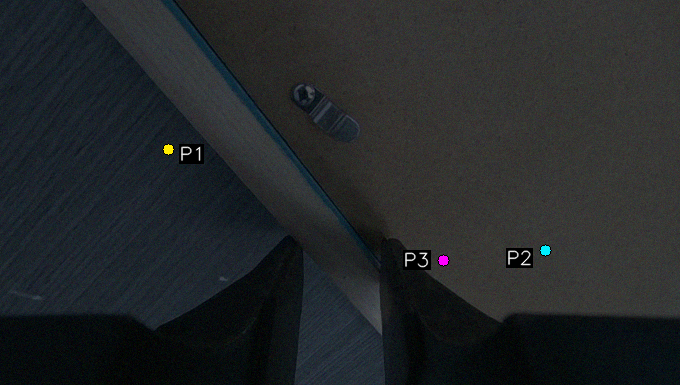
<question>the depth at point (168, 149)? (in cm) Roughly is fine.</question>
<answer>Around 14 cm</answer>
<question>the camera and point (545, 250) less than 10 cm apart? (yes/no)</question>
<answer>No</answer>
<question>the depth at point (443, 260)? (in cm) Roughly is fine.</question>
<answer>Around 17 cm</answer>
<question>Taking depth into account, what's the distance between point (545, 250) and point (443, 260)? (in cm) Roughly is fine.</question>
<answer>Around 4 cm</answer>
